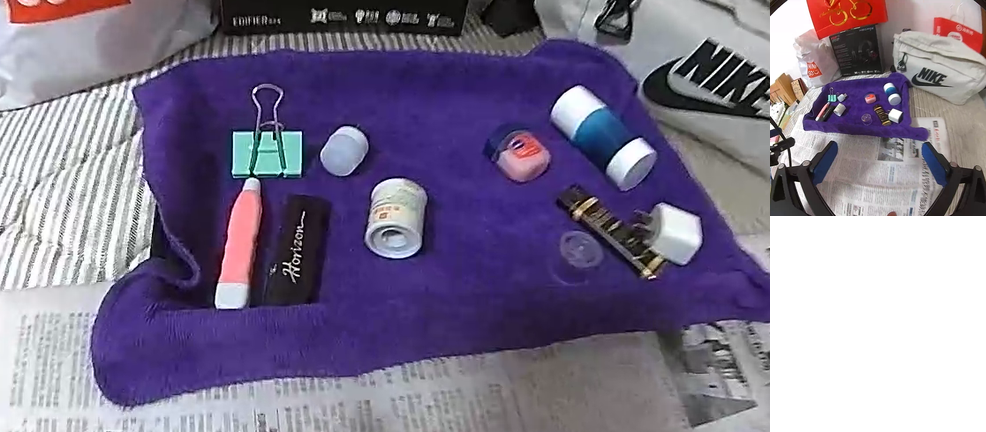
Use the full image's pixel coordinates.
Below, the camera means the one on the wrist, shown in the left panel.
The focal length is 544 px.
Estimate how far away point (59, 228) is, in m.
0.296
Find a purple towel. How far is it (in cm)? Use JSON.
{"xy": [437, 319], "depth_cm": 23.5}
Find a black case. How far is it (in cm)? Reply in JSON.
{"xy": [298, 250], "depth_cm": 27.2}
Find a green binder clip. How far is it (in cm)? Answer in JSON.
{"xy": [267, 150], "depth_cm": 30.9}
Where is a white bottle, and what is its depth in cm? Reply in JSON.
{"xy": [396, 217], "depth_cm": 26.7}
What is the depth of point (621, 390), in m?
0.253
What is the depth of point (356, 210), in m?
0.305
